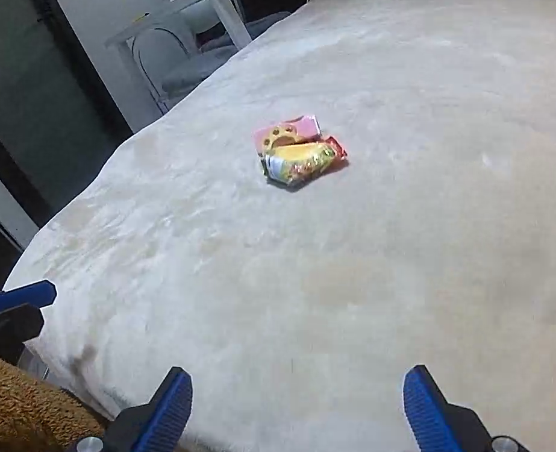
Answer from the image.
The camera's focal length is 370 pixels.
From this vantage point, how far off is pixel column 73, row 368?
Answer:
266mm
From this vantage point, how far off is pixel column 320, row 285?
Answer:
226mm
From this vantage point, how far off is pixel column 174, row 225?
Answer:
335mm
